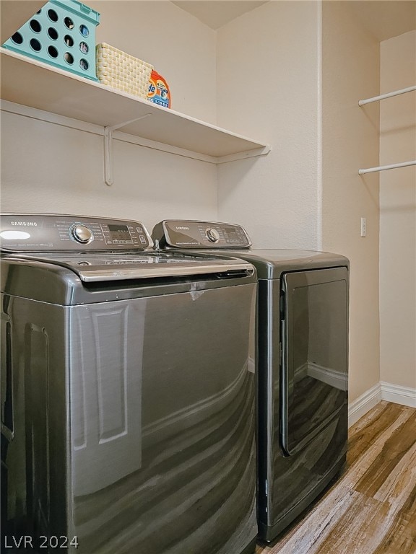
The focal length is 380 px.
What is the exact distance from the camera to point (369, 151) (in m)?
2.39

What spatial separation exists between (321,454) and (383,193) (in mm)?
1741

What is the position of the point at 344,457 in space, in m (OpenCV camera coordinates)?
(0.64, 0.85, 1.79)

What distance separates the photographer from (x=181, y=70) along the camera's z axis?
206cm

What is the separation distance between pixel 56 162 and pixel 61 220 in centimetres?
38

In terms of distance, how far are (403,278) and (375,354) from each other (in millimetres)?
532

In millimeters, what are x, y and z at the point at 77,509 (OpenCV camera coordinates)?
(-275, 492, 806)

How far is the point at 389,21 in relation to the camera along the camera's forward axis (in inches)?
88.0

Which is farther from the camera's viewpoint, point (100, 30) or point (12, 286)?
point (100, 30)

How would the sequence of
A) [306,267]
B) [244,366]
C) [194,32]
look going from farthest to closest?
[194,32] > [306,267] > [244,366]

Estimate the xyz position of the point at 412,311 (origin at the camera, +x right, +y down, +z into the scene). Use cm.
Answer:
(132, 23, 247)

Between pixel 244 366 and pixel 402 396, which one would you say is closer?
pixel 244 366

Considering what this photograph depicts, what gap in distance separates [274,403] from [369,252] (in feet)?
4.88

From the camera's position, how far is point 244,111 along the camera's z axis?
218 cm

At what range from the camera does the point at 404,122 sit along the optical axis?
2.42 metres

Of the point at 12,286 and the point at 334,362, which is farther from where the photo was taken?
the point at 334,362

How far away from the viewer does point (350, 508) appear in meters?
1.54

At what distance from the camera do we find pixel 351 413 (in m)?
2.22

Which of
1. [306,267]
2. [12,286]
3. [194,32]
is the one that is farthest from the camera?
[194,32]

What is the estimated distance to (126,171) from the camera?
182 cm

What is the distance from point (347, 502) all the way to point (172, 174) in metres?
1.74

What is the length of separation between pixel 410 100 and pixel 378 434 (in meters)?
2.04

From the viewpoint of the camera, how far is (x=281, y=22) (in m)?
1.99
